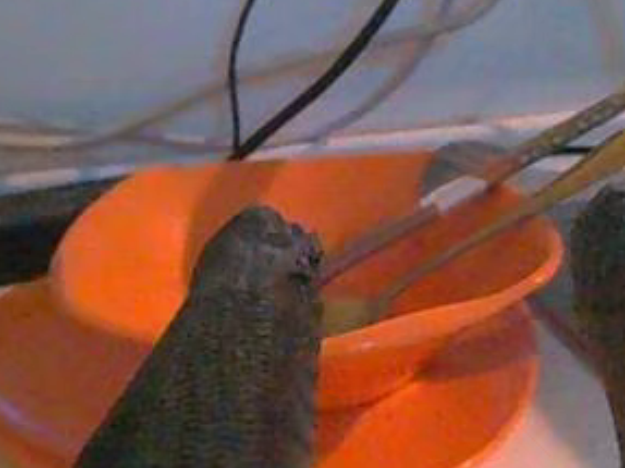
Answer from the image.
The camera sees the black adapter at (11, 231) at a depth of 44.9 cm.
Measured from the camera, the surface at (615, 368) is 8.9 cm away.
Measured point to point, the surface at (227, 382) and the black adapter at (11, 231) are 40.3 cm apart.
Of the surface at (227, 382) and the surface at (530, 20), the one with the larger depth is the surface at (530, 20).
